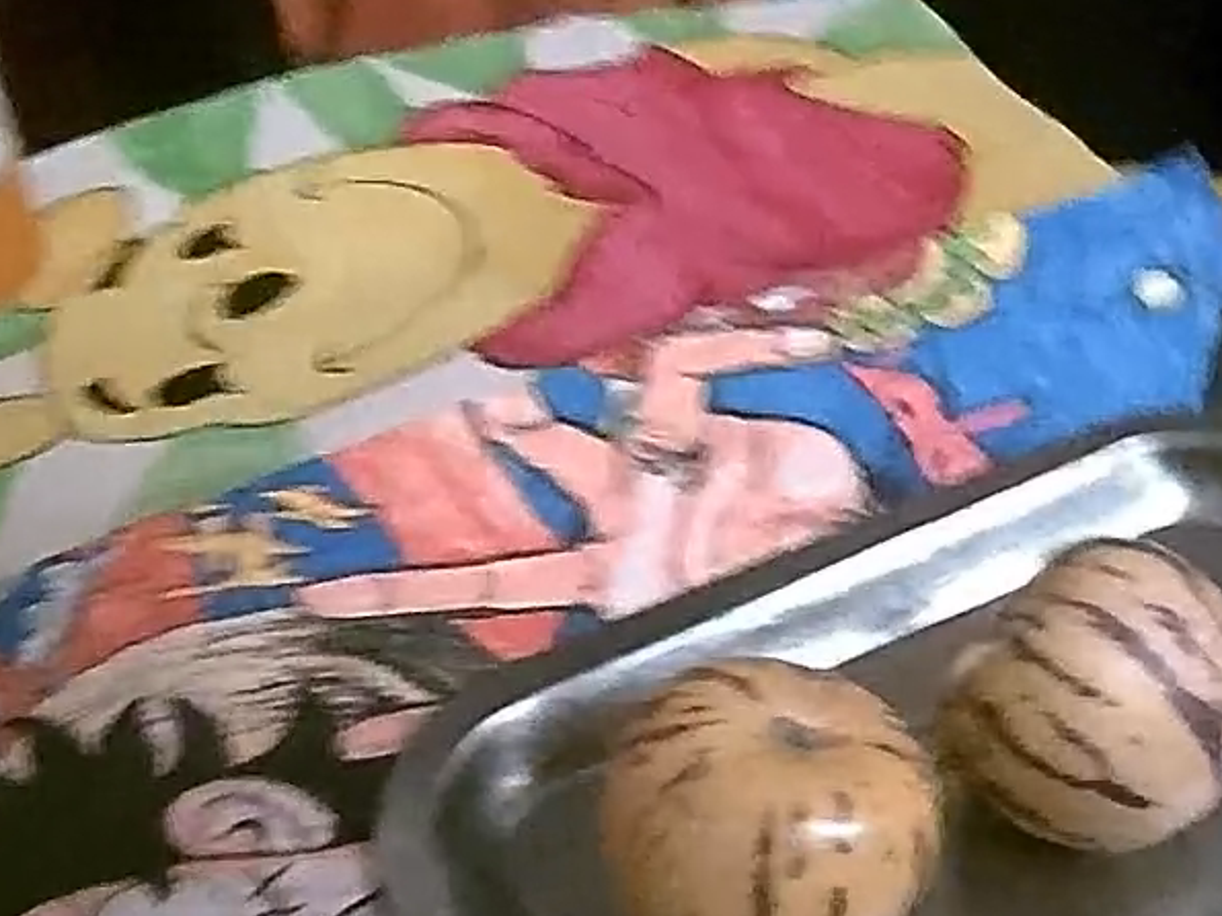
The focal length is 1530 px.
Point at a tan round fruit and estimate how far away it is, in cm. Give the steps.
Location: (767, 802)
Edges: (603, 810), (938, 841)
Span in the image = sqrt((938 - 603)^2 + (841 - 810)^2) = 336 px
True span: about 5.3 cm
Distance from the camera = focal length * true span / span in the image = 1530 * 5.3 / 336 = 24.1 cm
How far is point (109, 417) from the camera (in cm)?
38.8
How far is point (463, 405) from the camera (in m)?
0.341
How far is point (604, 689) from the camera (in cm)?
28.9
